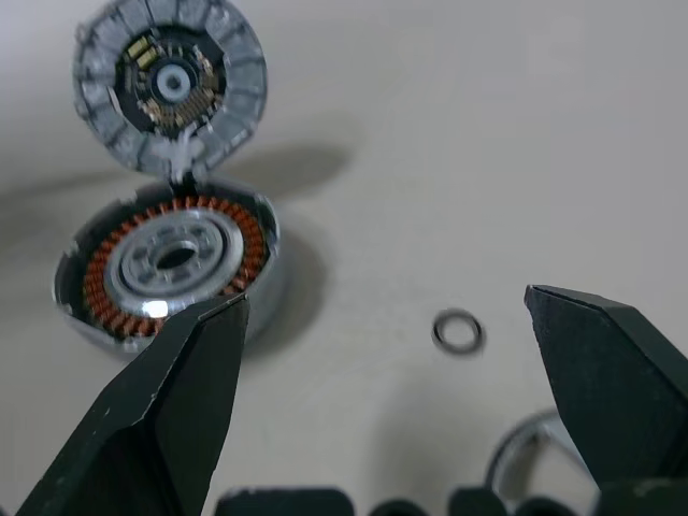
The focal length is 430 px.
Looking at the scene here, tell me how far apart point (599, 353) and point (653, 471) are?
1.9 cm

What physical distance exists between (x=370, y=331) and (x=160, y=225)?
0.346 ft

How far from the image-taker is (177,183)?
0.200 m

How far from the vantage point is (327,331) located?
0.597 ft

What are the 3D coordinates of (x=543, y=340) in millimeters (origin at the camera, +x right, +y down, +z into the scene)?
(47, 19, 96)

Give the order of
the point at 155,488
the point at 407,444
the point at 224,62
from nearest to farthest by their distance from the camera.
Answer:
the point at 155,488
the point at 407,444
the point at 224,62

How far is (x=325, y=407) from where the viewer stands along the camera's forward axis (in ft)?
0.530

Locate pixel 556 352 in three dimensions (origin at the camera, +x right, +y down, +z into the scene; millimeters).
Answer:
(47, 20, 90)

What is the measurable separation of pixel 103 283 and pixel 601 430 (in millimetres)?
180

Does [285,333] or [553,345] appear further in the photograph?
[285,333]

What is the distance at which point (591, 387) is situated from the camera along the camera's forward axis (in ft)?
0.256

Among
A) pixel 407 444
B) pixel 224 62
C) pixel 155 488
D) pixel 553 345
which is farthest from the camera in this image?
pixel 224 62

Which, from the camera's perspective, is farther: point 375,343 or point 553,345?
point 375,343

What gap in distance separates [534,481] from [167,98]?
0.210m

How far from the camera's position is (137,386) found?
6.3cm

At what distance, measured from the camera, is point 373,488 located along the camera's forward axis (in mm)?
141

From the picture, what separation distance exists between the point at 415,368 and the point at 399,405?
0.056 ft

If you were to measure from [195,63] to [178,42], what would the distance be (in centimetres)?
1.1

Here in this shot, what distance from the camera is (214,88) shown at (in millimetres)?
194

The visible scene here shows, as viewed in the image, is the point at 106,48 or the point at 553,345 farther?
the point at 106,48

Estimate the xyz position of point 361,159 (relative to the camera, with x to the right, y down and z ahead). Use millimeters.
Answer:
(14, -58, 249)

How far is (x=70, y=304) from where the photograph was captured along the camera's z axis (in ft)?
0.569

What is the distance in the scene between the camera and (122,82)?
183 mm
